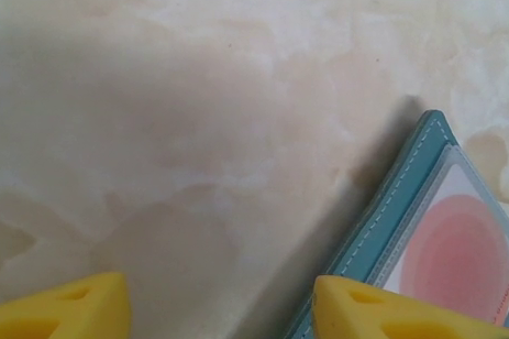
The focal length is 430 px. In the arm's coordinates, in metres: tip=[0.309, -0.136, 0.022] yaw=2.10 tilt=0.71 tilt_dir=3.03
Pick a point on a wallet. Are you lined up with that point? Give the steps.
Wallet: pixel (434, 240)
Spot straight below the gripper: (198, 284)
Offset right in the picture ≈ 0.070 m
Offset up in the picture ≈ 0.008 m
Picture right, in the arm's axes = (cos(yaw), sin(yaw)) = (cos(2.10), sin(2.10)) = (-0.505, 0.863)
Picture up, in the arm's axes = (-sin(yaw), cos(yaw)) = (-0.863, -0.505)
Move = offset right × picture right + offset up × picture up = 0.070 × (-0.505, 0.863) + 0.008 × (-0.863, -0.505) = (-0.042, 0.056) m
Target = tip + move = (0.309, -0.136) + (-0.042, 0.056) = (0.267, -0.080) m
Distance to move = √((-0.042)² + 0.056²) = 0.070 m
Lined up (within 0.02 m)? 0.070 ≥ 0.02, so no
